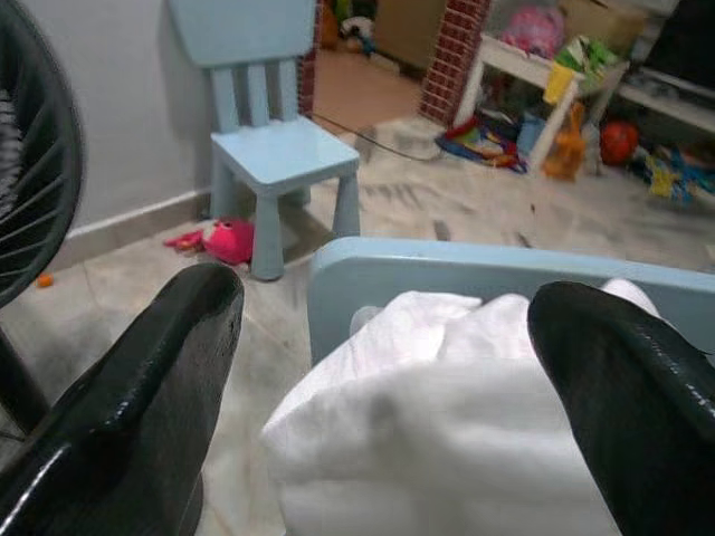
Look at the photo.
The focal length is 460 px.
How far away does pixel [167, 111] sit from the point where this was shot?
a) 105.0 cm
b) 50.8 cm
a
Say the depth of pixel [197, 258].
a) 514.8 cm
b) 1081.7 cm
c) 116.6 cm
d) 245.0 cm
c
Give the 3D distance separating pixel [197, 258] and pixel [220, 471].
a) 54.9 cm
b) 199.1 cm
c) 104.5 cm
a
